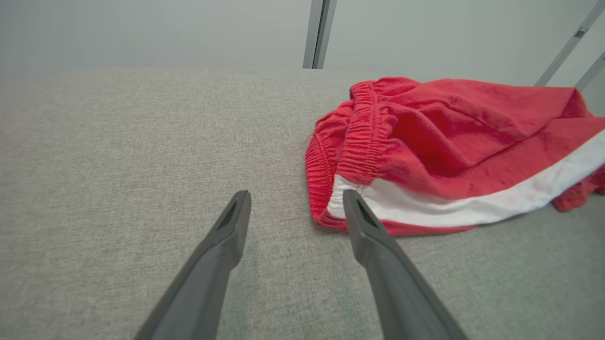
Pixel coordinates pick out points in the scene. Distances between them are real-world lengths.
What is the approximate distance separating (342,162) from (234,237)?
0.067 meters

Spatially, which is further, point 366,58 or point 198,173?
point 366,58

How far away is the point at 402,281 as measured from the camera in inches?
2.46

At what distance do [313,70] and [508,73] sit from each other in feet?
3.196

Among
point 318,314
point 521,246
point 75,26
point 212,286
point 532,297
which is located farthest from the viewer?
point 75,26

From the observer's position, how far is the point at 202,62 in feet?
1.871

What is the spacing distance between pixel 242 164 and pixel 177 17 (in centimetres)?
53.1

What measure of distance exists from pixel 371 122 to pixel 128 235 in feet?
0.484

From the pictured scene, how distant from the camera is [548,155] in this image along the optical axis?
184 millimetres

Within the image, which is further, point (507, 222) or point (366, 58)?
point (366, 58)

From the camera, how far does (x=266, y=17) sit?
54.7cm

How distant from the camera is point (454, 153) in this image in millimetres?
156

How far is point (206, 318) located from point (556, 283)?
0.709 feet

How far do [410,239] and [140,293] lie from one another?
154 millimetres

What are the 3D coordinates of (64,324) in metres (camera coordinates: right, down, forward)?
(-0.105, 0.064, 0.093)

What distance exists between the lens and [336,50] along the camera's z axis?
65.6 cm

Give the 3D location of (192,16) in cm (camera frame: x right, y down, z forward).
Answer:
(-24.9, -36.8, 50.2)

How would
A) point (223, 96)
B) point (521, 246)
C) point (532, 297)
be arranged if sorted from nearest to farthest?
point (532, 297) < point (521, 246) < point (223, 96)

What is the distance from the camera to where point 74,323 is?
0.310 ft

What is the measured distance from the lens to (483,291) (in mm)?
134

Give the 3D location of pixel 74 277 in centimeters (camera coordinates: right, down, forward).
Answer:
(-11.1, 4.8, 10.6)

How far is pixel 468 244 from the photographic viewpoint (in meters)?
0.153
